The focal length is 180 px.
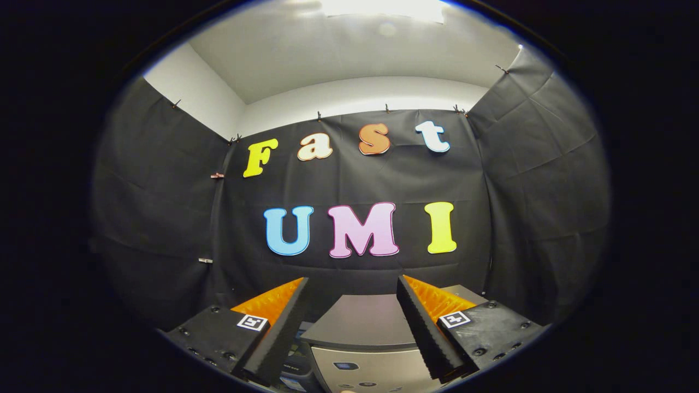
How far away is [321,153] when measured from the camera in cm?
108.0

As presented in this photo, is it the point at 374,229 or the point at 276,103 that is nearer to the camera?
the point at 374,229

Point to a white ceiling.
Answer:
(338,49)

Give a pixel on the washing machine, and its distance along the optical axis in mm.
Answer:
(362, 328), 281 mm

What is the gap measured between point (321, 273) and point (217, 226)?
0.847 m

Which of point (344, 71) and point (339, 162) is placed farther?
point (344, 71)

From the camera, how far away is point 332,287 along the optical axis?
2.698ft

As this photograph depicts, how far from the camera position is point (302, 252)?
2.953 feet

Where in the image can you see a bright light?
(381, 8)

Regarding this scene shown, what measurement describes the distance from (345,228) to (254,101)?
7.875 ft

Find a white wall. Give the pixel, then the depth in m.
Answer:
(355,93), 1.488 m

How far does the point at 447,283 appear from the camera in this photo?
0.742 m

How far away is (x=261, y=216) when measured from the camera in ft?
3.283

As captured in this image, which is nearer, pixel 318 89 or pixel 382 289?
pixel 382 289

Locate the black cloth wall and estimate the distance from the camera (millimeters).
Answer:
[349, 180], 989 millimeters

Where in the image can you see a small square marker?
(252, 321)

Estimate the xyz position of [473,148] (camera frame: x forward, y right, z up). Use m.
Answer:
(0.942, 0.788, 0.418)

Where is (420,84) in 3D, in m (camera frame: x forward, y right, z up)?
(1.446, 0.727, 1.503)

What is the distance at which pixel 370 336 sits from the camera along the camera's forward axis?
24.4cm

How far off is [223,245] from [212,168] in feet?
2.337

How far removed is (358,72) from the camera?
154.1cm

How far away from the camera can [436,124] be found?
1034 millimetres

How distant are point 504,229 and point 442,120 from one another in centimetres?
92.2
